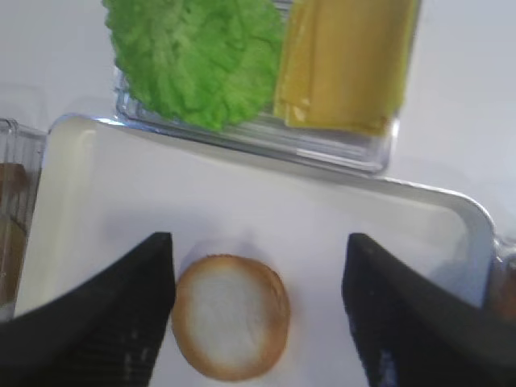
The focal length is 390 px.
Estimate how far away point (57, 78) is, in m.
0.39
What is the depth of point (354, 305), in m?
0.11
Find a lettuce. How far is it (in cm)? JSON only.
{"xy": [197, 60], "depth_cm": 29.2}
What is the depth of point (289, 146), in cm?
30.8
